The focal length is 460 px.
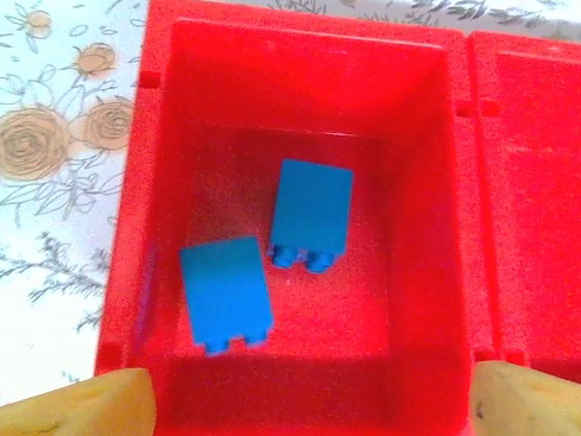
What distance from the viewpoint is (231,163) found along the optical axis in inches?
9.16

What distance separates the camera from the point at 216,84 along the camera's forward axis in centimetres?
19.9

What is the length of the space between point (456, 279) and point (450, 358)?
0.088ft

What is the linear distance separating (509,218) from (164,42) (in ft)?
0.44

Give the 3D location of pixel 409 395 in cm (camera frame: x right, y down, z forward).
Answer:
(4.9, 7.3, 18.9)

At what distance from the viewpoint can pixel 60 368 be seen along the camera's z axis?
202 millimetres

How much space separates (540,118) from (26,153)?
249 mm

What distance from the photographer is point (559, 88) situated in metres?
0.19

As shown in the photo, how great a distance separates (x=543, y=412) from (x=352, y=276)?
0.15 metres

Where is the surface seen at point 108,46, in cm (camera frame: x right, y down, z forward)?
(-9.7, -9.1, 24.8)

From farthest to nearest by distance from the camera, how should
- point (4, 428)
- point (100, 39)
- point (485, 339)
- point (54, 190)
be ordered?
point (100, 39) > point (54, 190) > point (485, 339) > point (4, 428)

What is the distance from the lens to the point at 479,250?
0.15 meters

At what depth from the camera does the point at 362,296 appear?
0.723 feet

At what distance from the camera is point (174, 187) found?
18.3cm

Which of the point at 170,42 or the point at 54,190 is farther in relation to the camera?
the point at 54,190

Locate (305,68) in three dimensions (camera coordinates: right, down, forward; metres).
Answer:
(0.006, -0.060, 0.186)

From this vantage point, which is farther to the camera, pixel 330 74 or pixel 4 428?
pixel 330 74

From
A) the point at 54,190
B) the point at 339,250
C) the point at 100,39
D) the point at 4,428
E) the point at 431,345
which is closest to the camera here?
the point at 4,428

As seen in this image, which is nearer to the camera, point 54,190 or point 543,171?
point 54,190

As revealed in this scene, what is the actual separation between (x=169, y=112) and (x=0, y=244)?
0.11 metres

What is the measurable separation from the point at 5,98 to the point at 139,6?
0.09m

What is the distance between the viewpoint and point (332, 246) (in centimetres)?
19.3

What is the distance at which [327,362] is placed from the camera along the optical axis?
21.1cm
